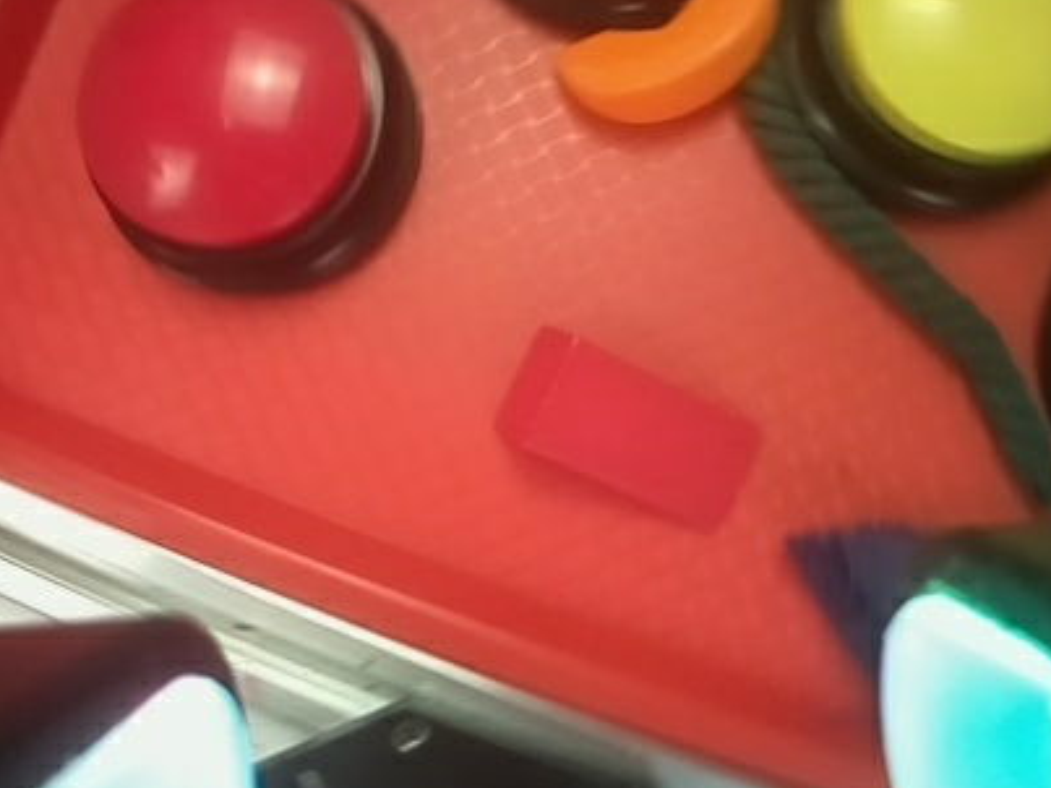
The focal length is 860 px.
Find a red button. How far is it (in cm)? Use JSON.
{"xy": [222, 110], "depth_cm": 19.7}
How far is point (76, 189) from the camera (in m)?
0.23
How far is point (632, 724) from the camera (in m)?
0.21
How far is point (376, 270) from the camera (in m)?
0.23
